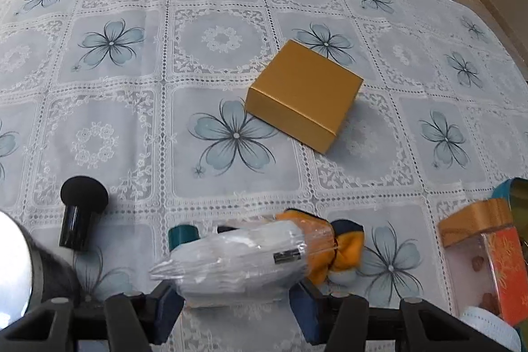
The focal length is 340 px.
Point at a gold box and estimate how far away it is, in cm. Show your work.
Location: (303, 94)
Opposite edges: (263, 70), (345, 117)
Span in the image = √((345 - 263)² + (117 - 70)²) = 95 px
True span ≈ 8.6 cm
Distance = focal length · true span / span in the image = 340 · 8.6 / 95 = 30.8 cm
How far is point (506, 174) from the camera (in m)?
0.349
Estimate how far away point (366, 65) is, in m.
0.373
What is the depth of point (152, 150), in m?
0.288
